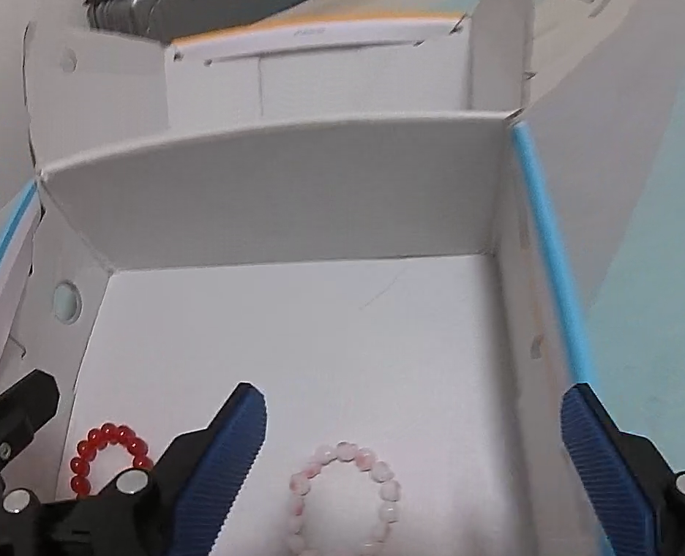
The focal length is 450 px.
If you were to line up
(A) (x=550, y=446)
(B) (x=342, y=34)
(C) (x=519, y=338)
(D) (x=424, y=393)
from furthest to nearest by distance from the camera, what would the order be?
(B) (x=342, y=34)
(D) (x=424, y=393)
(C) (x=519, y=338)
(A) (x=550, y=446)

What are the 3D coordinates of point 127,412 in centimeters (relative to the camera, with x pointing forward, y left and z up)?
(28.9, 15.8, -9.5)

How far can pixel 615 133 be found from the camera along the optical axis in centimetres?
40.4

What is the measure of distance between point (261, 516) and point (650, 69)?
0.72 meters

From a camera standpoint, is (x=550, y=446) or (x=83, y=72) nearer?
(x=550, y=446)

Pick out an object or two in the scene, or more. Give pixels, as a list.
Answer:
- red bead bracelet (108,456)

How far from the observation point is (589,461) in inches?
3.25

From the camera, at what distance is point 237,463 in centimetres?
9.5

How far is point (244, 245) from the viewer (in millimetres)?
328

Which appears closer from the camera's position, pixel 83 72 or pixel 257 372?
pixel 257 372

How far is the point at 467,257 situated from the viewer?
12.46 inches

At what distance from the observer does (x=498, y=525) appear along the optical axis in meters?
0.21

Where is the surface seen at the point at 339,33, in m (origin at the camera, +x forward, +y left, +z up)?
(0.424, 0.012, 0.255)

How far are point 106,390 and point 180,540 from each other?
282 millimetres

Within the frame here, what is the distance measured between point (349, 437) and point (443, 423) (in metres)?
0.06

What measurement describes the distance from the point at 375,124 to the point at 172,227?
172 millimetres

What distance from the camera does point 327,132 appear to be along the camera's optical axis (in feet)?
0.80

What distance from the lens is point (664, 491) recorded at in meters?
0.06
